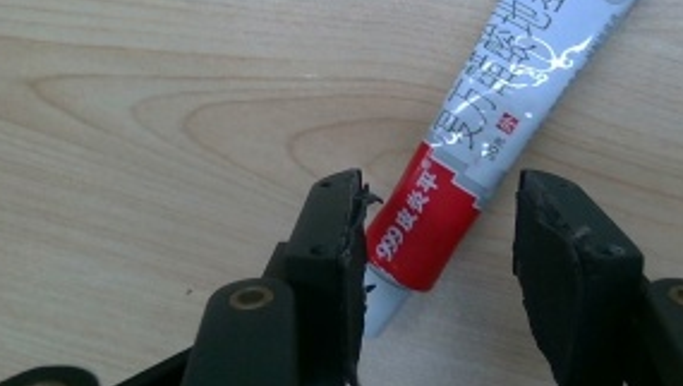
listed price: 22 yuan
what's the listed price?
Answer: the listed price is 22 yuan.
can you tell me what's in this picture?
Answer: a red and pale silvery-blue tube with chinese writing lies on a light wood-grain surface, with two black gripper fingers in the foreground.
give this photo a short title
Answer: ointment tube between gripper fingers
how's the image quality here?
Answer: it's a bit soft and grainy, with some glare off the shiny surface.
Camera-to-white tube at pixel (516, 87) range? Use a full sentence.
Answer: The distance from the camera to the white tube at pixel (516, 87) comes out to 4.4 in.
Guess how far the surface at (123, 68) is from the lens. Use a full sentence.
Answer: The surface at (123, 68) is at a depth of 5.8 in.
